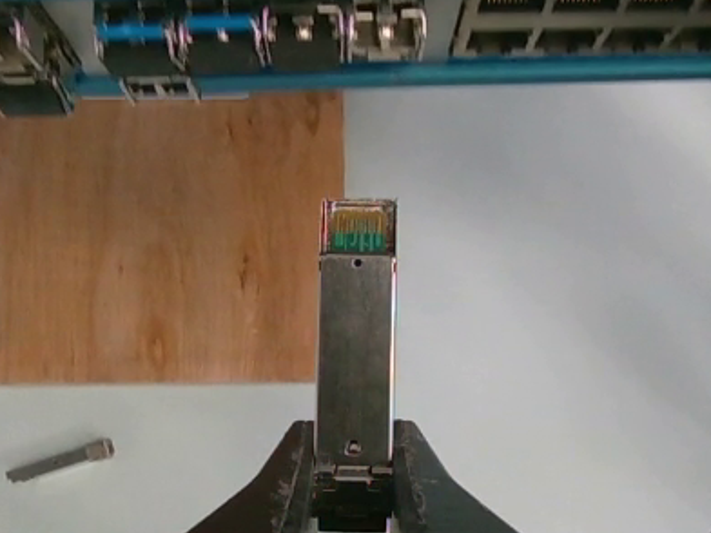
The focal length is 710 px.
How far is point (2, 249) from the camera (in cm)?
40.5
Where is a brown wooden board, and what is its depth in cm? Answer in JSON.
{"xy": [142, 251], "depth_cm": 40.9}
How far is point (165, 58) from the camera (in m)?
0.125
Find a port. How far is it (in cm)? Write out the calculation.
Pixel: (505, 0)
Edge pixels: (479, 0), (545, 0)
Size in the image = 545 - 479 = 66 px
Actual size ≈ 1.3 cm
Distance = focal length × actual size / size in the image = 710 × 1.3 / 66 = 14.0 cm
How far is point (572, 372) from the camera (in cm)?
42.6
